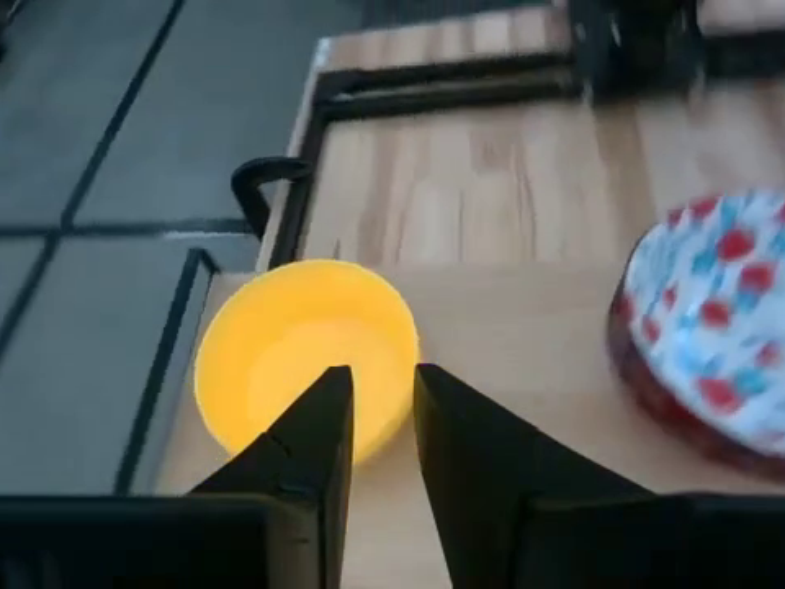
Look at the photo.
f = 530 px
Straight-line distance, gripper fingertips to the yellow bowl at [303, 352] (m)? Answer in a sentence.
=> The separation between the fingertips and the yellow bowl at [303, 352] measures 0.209 meters.
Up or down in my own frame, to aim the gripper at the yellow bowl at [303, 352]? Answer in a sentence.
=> To aim directly at the yellow bowl at [303, 352], the end effector must shift, in its own frame, down.
